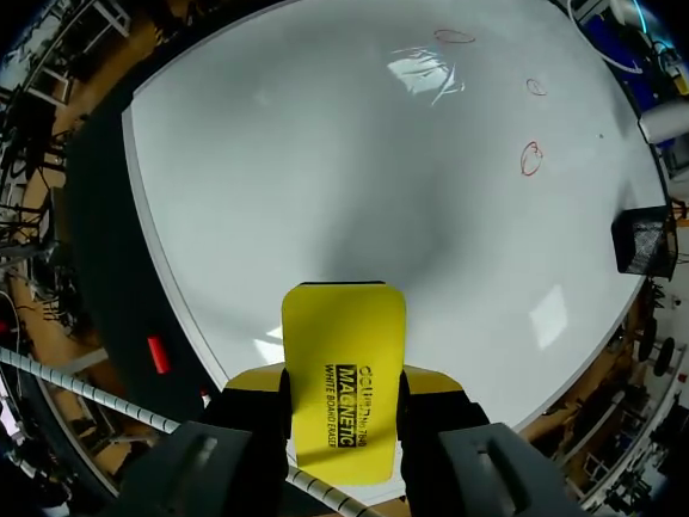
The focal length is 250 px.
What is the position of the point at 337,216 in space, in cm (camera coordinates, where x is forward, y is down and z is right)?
(18.4, -3.1, -0.5)

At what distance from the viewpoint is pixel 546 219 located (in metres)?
0.183

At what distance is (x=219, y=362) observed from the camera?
0.187 m

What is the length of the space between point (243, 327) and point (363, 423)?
0.446 feet

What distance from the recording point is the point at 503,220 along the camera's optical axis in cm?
18.3

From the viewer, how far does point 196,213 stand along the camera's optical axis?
0.184 metres

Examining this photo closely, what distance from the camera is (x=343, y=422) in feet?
0.275

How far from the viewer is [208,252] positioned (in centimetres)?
18.5

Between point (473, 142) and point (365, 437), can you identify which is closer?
point (365, 437)

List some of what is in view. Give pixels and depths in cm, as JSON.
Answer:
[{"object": "eraser", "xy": [340, 374], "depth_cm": 8.5}]

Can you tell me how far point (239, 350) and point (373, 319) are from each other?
0.489 feet

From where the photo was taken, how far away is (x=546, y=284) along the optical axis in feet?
0.606

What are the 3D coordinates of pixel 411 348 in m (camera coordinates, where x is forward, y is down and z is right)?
(0.186, 0.071, 0.053)

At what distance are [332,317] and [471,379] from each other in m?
0.176

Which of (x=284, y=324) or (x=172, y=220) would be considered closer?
(x=284, y=324)

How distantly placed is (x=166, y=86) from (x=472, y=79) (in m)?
0.331

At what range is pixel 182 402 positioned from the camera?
0.638 feet
